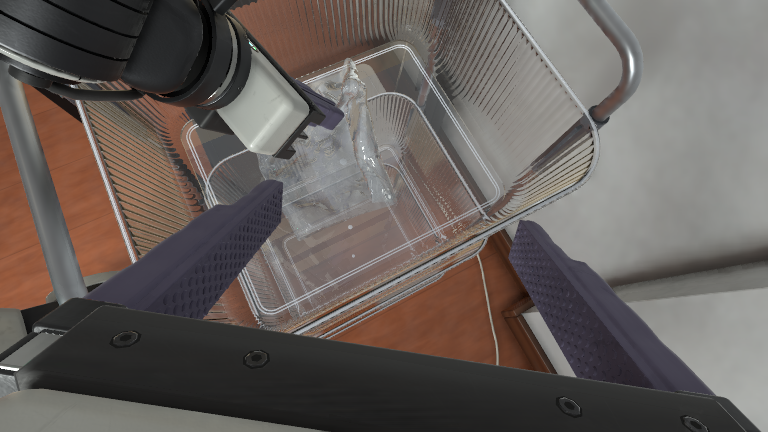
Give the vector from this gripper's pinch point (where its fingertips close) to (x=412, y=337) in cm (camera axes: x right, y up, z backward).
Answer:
(6.6, -31.1, -76.4)

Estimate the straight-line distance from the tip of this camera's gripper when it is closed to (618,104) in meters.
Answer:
0.21

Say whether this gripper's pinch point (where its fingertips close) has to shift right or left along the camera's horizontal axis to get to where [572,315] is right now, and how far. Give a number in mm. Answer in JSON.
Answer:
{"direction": "right", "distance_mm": 60}

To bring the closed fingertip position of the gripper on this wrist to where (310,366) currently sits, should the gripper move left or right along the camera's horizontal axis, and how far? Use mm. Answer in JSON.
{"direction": "left", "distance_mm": 22}

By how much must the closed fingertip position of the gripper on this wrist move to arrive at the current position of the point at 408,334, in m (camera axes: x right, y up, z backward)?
(0.055, -0.304, -0.766)

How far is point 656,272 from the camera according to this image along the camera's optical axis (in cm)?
58.5

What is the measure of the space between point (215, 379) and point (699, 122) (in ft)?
1.81

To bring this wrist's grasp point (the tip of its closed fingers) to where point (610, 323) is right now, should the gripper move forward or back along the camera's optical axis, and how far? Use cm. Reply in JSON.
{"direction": "back", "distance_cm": 8.8}

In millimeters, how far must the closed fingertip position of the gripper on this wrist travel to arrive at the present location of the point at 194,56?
145

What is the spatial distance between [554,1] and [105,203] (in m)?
1.15

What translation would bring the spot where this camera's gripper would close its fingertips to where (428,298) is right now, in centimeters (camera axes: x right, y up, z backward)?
(11.1, -21.7, -79.6)

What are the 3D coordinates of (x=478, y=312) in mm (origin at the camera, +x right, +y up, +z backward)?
(251, -256, -1000)

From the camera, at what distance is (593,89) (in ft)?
1.77

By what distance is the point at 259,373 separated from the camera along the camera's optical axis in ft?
0.22

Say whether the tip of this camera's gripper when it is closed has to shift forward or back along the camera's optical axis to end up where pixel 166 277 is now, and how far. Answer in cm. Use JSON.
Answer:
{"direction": "back", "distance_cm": 10.1}

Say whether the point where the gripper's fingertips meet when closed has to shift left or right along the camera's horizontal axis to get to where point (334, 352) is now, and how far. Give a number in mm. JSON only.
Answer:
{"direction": "left", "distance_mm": 18}

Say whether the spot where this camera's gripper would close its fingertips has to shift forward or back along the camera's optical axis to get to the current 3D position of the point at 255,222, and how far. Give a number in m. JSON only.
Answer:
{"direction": "back", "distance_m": 0.043}

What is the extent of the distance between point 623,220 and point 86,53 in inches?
26.58

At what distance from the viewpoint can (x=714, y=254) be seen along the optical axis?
1.590 ft

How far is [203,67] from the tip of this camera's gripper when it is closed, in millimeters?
147
